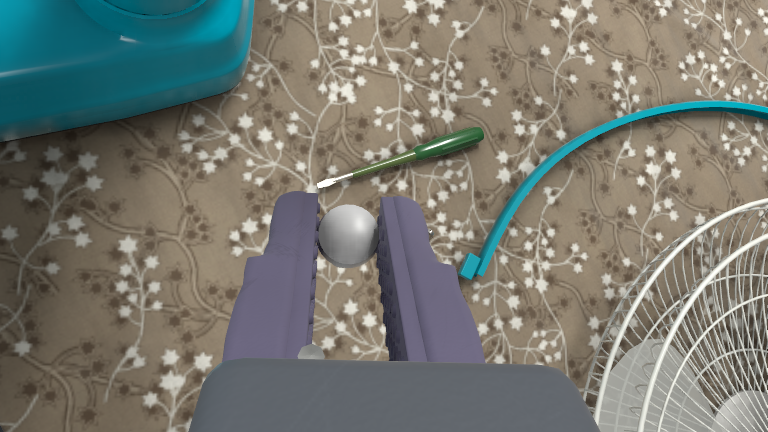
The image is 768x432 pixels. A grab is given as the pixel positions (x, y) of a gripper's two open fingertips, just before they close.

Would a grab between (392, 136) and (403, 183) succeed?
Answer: Yes

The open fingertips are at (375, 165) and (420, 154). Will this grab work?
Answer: No

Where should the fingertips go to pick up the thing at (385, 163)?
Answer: [[395, 141], [408, 178]]

